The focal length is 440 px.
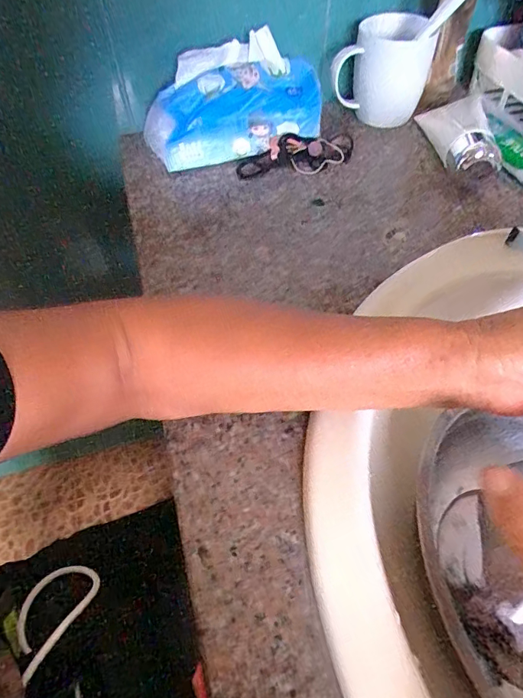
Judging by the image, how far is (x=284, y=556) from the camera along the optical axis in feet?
0.860

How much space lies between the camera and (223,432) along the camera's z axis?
12.28 inches

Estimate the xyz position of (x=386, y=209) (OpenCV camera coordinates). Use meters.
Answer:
(0.126, -0.141, 0.449)

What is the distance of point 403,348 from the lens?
0.784 feet

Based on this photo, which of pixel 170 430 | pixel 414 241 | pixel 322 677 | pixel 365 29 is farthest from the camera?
pixel 365 29

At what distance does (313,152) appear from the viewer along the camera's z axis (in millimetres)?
504

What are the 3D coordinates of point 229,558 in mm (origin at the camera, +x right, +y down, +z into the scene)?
(-19, 123, 262)

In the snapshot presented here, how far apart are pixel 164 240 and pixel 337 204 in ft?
0.596

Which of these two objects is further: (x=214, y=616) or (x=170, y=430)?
(x=170, y=430)

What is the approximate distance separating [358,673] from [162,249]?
36.4 centimetres

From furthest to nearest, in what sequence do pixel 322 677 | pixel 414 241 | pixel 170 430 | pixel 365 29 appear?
pixel 365 29 → pixel 414 241 → pixel 170 430 → pixel 322 677

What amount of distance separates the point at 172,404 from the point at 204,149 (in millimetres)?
327

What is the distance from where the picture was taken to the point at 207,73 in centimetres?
46.3

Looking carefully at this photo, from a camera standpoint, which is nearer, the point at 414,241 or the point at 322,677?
the point at 322,677

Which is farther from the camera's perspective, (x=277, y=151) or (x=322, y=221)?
(x=277, y=151)

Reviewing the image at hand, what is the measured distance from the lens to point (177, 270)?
414 millimetres

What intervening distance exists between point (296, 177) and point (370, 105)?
14.1 cm

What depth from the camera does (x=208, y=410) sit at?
29.6 cm

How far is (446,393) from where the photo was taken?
24.2cm

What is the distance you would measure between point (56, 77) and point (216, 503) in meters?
0.287

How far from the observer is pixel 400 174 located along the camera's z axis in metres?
0.480

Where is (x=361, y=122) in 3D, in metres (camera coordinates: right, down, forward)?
(0.122, -0.276, 0.542)

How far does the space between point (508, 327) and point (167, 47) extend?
1.633 feet
